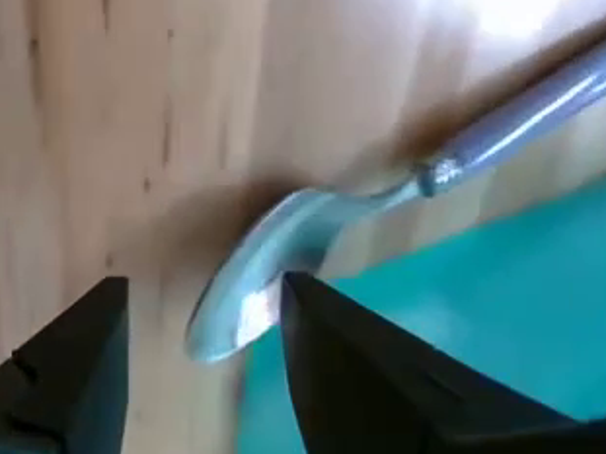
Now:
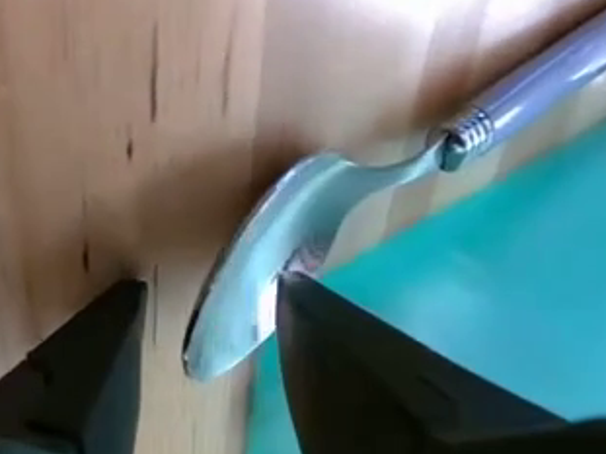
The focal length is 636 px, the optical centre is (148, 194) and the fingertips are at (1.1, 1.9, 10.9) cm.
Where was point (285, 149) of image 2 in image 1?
[276, 184]
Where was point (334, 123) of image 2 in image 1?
[319, 163]
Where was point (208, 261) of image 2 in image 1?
[209, 270]
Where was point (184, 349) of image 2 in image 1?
[185, 337]
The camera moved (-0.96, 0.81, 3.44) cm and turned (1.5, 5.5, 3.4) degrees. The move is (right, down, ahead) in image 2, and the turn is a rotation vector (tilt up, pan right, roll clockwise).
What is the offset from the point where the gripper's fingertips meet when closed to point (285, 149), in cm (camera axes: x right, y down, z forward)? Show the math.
Same point in image 1: (276, 184)
Lens distortion: small
Corrected for the turn = (276, 184) rotated by (-1.5, -5.5, -3.4) degrees = (213, 195)
Disparity in x = 213 - 285 = -72 px
Pixels from centre = 213 - 148 = 65 px
Depth = (focal length * move right - pixels from centre * move ahead) / disparity = (636 * (-0.96) - 65 * 3.44) / (-72) = (-610.56 - 223.6) / (-72) = -834.16 / (-72) = 11.6 cm
Right of the camera = (x - centre x) * depth / focal length = (285 - 148) * 11.6 / 636 = 2.5 cm
Down from the camera = (y - centre y) * depth / focal length = (149 - 194) * 11.6 / 636 = -0.8 cm
From the fingertips = (right, down, depth) - fingertips = (2.5, -0.8, 11.6) - (1.1, 1.9, 10.9) = (1.4, -2.7, 0.7) cm
If I closed now, would that point be between the fingertips? no
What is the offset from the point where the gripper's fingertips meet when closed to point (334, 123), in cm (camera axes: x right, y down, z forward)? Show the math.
Same point in image 1: (319, 163)
Lens distortion: small
Corrected for the turn = (319, 163) rotated by (-1.5, -5.5, -3.4) degrees = (253, 172)
Disparity in x = 253 - 334 = -81 px
Pixels from centre = 253 - 148 = 105 px
Depth = (focal length * move right - pixels from centre * move ahead) / disparity = (636 * (-0.96) - 105 * 3.44) / (-81) = (-610.56 - 361.2) / (-81) = -971.76 / (-81) = 12.0 cm
Right of the camera = (x - centre x) * depth / focal length = (334 - 148) * 12.0 / 636 = 3.5 cm
Down from the camera = (y - centre y) * depth / focal length = (123 - 194) * 12.0 / 636 = -1.3 cm
From the fingertips = (right, down, depth) - fingertips = (3.5, -1.3, 12.0) - (1.1, 1.9, 10.9) = (2.4, -3.2, 1.1) cm
If I closed now, would that point be between the fingertips? no
